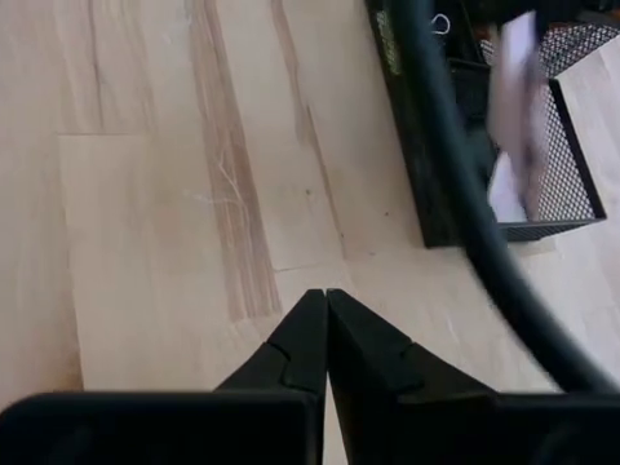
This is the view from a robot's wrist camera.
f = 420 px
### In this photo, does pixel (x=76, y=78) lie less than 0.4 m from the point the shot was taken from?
Yes

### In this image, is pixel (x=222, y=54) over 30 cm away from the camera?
No

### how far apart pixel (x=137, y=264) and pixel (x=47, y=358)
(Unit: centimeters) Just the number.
5.2

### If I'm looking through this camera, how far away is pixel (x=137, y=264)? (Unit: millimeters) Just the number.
187

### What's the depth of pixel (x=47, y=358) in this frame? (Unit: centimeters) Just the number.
15.9

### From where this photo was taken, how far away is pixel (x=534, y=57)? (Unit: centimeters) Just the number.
19.5

